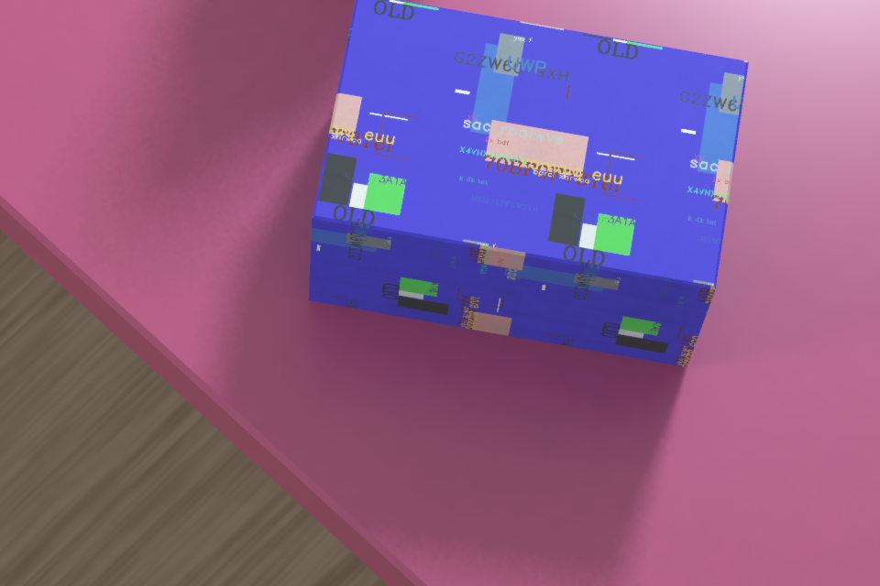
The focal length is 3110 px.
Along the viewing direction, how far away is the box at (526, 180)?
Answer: I'd estimate 0.929m.
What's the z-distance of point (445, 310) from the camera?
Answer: Its depth is about 0.973m.
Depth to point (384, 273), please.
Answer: About 0.952m from the camera.
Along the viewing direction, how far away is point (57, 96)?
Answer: 1.006m or so.
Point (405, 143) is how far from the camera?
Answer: Roughly 0.932m.
